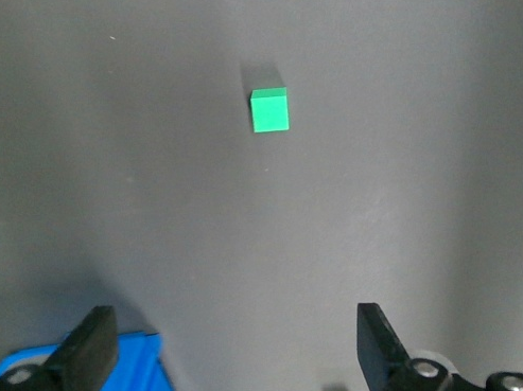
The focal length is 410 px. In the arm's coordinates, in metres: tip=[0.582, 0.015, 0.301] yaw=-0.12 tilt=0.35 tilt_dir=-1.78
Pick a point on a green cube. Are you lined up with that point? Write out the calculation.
Green cube: at (268, 102)
Going straight down, the gripper lands at: (261, 123)
Gap right in the picture ~ 0.009 m
Gap up in the picture ~ 0.021 m
Picture right, in the arm's axes = (cos(yaw), sin(yaw)) = (cos(-0.12), sin(-0.12)) = (0.993, -0.120)
Picture up, in the arm's axes = (-sin(yaw), cos(yaw)) = (0.120, 0.993)
Move = gap right * picture right + gap up * picture up = 0.009 * (0.993, -0.120) + 0.021 * (0.120, 0.993) = (0.011, 0.020) m
Target = tip + move = (0.582, 0.015) + (0.011, 0.020) = (0.593, 0.035) m
Length of the move = sqrt(0.011**2 + 0.020**2) = 0.023 m
Lined up (within 0.02 m)? 0.023 >= 0.02, so no
